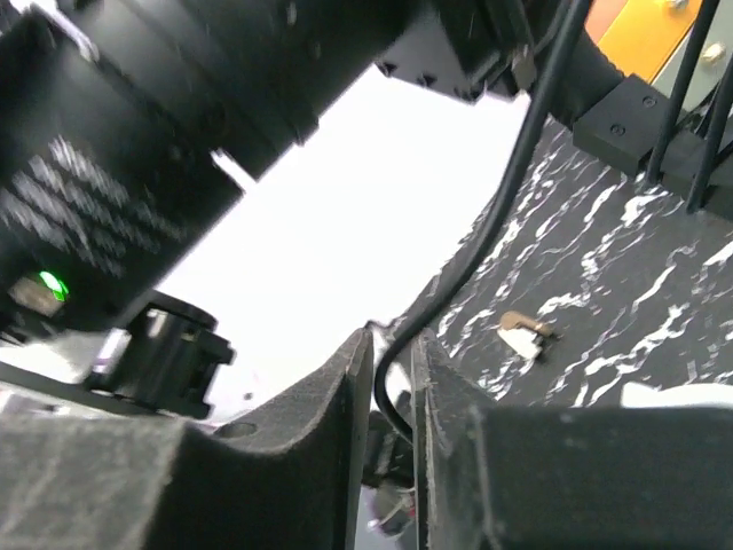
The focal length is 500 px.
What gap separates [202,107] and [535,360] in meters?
0.532

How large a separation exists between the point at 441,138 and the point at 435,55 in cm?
69.3

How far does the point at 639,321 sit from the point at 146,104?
50.1 centimetres

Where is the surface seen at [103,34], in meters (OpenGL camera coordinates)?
(-0.047, 0.043, -0.094)

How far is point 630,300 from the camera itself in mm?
496

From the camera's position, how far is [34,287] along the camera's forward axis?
0.101 m

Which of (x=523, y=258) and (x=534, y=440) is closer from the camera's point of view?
(x=534, y=440)

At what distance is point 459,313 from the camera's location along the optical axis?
712 millimetres

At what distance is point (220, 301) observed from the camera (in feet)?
2.655

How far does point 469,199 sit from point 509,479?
819 mm

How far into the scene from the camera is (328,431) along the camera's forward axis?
7.7 cm

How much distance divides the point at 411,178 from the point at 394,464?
441mm

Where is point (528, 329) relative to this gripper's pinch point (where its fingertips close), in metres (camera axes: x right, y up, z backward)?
(0.181, -0.044, -0.410)

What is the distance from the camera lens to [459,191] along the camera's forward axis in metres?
0.832

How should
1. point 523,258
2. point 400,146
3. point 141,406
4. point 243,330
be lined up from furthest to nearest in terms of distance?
point 243,330 → point 400,146 → point 523,258 → point 141,406

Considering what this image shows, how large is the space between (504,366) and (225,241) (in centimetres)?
44.8

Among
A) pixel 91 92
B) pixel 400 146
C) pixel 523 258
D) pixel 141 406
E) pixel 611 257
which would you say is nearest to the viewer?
pixel 91 92

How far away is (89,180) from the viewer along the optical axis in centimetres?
9.7

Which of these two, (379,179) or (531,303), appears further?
(379,179)

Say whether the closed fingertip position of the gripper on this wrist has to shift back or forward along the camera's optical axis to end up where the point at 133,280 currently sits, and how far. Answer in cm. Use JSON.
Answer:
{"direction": "back", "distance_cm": 3.8}

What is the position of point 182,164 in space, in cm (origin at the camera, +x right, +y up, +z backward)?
(-3.6, 2.2, -10.3)

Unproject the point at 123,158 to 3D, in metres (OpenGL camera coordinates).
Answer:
(-0.045, 0.022, -0.097)

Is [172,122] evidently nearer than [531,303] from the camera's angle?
Yes

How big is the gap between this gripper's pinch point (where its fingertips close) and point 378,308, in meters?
0.744

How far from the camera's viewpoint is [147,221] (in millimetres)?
105

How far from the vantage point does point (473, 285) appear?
0.715 m

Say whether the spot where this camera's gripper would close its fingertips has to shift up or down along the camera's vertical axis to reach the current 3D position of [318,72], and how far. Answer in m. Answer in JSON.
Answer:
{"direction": "up", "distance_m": 0.063}
